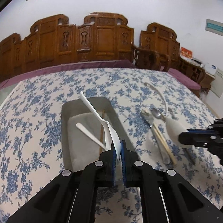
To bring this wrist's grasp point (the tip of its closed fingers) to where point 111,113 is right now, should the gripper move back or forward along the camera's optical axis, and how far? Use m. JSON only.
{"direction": "forward", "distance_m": 0.133}

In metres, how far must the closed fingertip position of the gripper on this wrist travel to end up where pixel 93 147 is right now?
0.11

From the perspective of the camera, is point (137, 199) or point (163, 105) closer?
point (137, 199)

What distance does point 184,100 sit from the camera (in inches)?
16.50

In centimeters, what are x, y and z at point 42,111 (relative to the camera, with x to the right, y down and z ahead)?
(-22.9, -0.2, 29.8)

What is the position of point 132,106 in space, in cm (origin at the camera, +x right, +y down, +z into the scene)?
(6.8, -1.5, 34.0)

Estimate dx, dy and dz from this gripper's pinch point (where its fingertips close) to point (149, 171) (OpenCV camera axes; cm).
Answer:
(1.9, 0.3, -6.3)

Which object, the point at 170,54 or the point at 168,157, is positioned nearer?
the point at 168,157

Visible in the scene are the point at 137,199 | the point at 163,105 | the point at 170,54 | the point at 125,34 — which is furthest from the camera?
the point at 170,54

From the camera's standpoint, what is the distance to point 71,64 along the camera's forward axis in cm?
101.2

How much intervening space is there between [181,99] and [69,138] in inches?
19.25

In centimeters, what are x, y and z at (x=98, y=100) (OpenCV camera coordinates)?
(-3.5, -3.0, 28.2)

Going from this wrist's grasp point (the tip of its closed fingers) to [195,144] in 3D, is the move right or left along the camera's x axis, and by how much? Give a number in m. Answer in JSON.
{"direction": "right", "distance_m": 0.093}

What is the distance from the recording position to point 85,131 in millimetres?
245

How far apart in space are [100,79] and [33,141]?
375mm

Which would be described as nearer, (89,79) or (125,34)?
(89,79)

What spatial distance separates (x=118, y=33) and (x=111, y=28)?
11.6cm

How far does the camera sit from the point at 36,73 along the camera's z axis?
867mm

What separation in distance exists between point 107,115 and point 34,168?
0.24 m

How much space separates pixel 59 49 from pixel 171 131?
131.4 centimetres

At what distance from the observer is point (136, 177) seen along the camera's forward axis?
0.213 ft

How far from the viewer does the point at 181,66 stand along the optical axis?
4.109 ft

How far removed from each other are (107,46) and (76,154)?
3.992 ft

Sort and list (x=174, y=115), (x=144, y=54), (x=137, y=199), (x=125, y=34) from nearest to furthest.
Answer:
(x=137, y=199) → (x=174, y=115) → (x=144, y=54) → (x=125, y=34)

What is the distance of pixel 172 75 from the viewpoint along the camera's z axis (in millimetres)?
949

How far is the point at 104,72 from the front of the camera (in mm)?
553

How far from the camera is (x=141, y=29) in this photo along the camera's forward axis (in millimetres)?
1039
